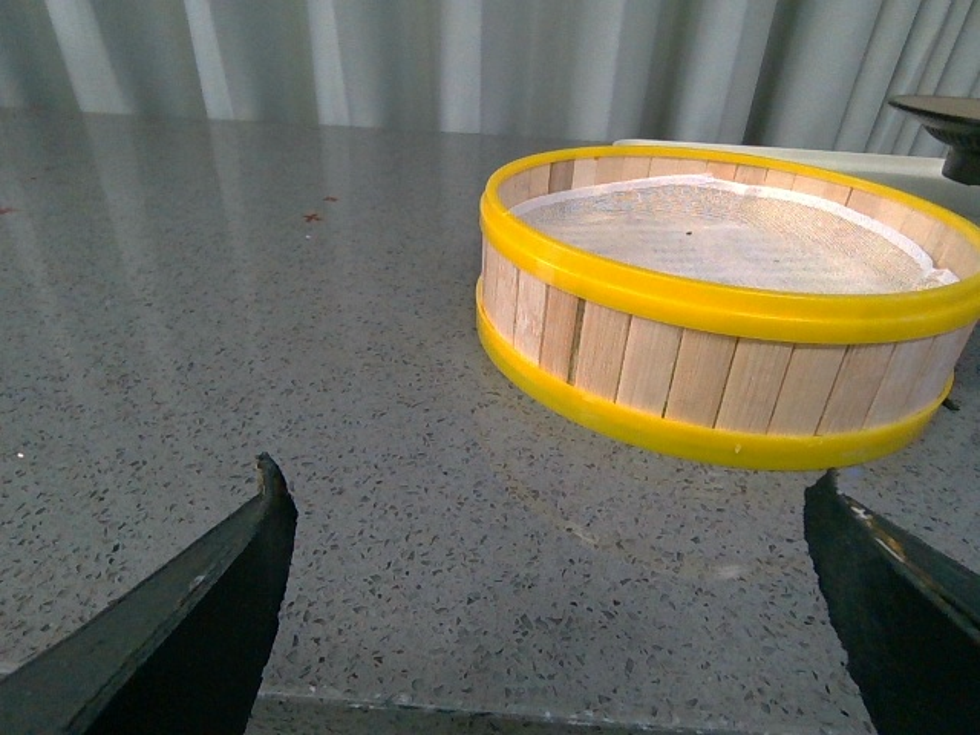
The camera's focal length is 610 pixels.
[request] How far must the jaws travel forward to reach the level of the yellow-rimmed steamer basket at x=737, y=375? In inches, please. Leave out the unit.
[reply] 3.9
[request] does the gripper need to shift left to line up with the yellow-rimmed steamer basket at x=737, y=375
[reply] nope
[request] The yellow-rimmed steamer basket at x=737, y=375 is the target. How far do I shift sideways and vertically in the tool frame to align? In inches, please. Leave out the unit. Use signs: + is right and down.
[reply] (2.9, 1.3)
